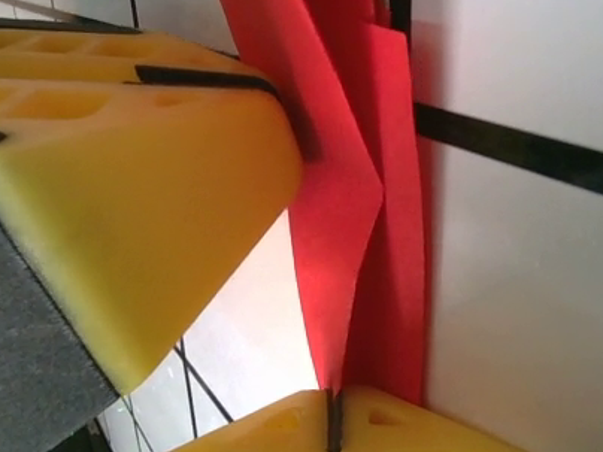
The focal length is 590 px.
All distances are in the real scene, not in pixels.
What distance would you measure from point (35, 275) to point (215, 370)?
4.17 inches

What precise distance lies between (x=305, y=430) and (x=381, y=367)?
0.02 metres

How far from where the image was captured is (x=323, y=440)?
7.4cm

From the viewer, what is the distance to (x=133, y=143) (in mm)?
68

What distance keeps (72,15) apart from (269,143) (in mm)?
155

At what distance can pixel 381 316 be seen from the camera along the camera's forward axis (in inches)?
3.32

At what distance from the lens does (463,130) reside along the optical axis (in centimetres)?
6.4

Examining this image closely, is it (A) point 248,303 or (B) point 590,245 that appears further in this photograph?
(A) point 248,303

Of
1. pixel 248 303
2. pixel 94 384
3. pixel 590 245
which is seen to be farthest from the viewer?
pixel 248 303

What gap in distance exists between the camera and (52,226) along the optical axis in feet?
0.21

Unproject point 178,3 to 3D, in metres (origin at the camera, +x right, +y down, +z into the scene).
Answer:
(-0.026, -0.046, 0.122)

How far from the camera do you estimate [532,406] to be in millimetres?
67

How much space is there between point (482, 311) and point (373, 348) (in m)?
0.02

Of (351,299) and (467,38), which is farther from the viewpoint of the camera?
(351,299)

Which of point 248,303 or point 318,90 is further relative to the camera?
point 248,303

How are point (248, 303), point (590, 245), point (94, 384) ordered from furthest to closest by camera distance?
point (248, 303)
point (94, 384)
point (590, 245)

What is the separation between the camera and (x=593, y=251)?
0.05 metres

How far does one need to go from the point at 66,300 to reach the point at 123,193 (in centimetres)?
1.4

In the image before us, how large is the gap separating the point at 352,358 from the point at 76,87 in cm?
5.6

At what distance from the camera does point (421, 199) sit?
2.82 inches

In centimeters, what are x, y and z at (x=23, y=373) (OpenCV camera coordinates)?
(-3.4, 1.8, 7.4)

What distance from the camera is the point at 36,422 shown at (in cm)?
7.8

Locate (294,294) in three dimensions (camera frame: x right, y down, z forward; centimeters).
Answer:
(-0.1, 1.3, 11.2)
